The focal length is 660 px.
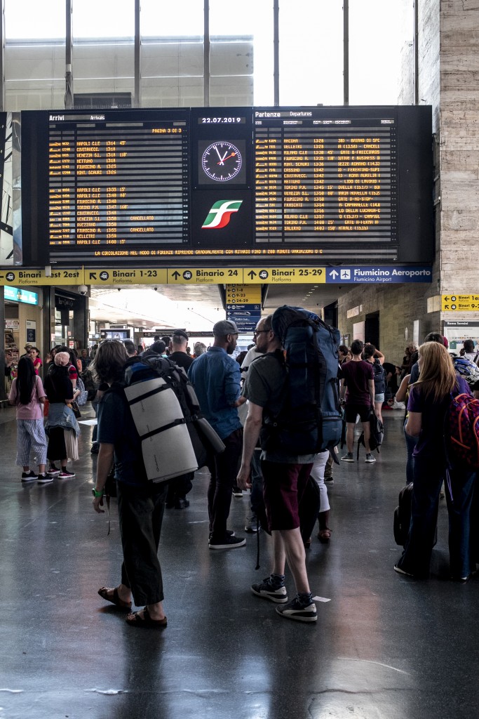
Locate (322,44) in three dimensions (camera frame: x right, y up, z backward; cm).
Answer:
(188, 708, -1487)

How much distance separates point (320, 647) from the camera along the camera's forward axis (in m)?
3.46

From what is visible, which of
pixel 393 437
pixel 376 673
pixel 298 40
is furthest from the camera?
pixel 298 40

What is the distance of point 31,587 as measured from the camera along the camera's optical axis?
4402 millimetres

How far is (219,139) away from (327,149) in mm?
2064

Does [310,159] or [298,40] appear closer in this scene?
[310,159]

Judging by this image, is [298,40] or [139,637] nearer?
[139,637]

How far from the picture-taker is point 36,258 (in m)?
12.9

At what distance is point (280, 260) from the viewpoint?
12977 mm

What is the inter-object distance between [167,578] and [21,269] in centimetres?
1019

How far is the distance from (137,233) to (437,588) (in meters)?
9.74

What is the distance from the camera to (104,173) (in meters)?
12.7

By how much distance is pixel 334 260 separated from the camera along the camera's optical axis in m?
12.7

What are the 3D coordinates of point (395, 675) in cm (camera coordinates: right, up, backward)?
(74, -151, -315)

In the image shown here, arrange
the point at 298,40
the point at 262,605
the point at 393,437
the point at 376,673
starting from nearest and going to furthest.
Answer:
1. the point at 376,673
2. the point at 262,605
3. the point at 393,437
4. the point at 298,40

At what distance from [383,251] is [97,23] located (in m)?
8.69

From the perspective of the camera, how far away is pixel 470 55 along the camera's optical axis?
12422mm

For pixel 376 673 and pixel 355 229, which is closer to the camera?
pixel 376 673

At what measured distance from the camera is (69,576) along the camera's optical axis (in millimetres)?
4598

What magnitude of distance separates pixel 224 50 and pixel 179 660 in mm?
14673

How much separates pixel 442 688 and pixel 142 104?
14.7m

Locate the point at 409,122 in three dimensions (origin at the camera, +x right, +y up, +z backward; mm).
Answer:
(3248, 4512, -12586)

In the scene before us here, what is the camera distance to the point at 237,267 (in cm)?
1306
